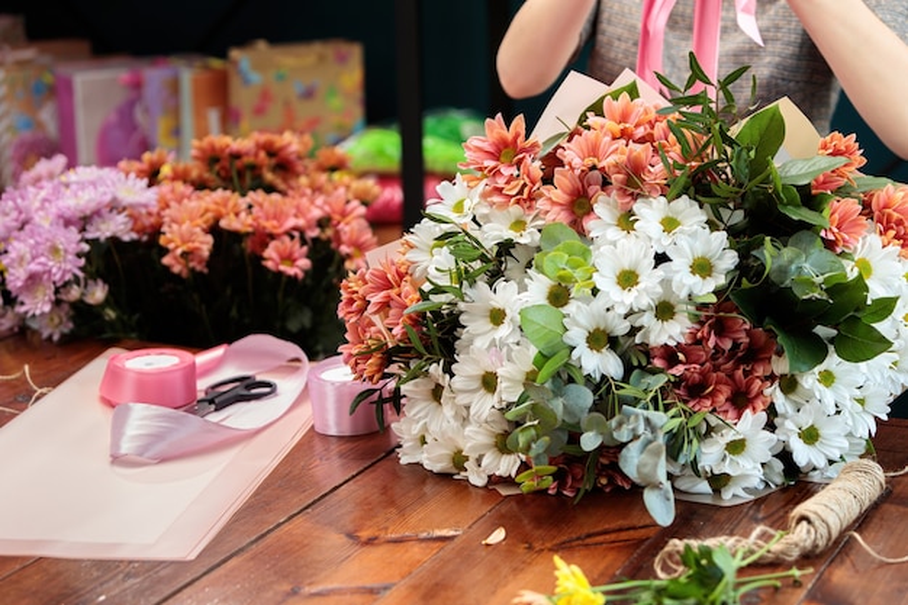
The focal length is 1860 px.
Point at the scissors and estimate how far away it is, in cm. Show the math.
Pixel: (232, 393)
Endpoints: (196, 404), (274, 383)
Apparent size = sqrt((274 - 196)^2 + (404 - 383)^2) = 81 px
Actual size ≈ 7.7 cm
Distance from the camera = focal length * actual size / apparent size = 1860 * 7.7 / 81 = 176.8 cm
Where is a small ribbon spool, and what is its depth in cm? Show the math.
Pixel: (150, 377)
Endpoints: (102, 380), (195, 376)
Apparent size = sqrt((195 - 102)^2 + (380 - 376)^2) = 93 px
Actual size ≈ 8.7 cm
Distance from the camera = focal length * actual size / apparent size = 1860 * 8.7 / 93 = 174.0 cm
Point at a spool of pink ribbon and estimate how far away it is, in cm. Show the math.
Pixel: (340, 399)
Endpoints: (319, 363), (358, 434)
Apparent size = sqrt((358 - 319)^2 + (434 - 363)^2) = 81 px
Actual size ≈ 7.3 cm
Distance from the camera = focal length * actual size / apparent size = 1860 * 7.3 / 81 = 167.6 cm
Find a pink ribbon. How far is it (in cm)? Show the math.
Pixel: (215, 427)
Endpoints: (110, 447), (306, 359)
Apparent size = sqrt((306 - 110)^2 + (447 - 359)^2) = 215 px
Actual size ≈ 19.6 cm
Distance from the camera = focal length * actual size / apparent size = 1860 * 19.6 / 215 = 169.6 cm
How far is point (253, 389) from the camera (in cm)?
178.0
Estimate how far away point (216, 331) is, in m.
2.049
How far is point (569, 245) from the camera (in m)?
1.503
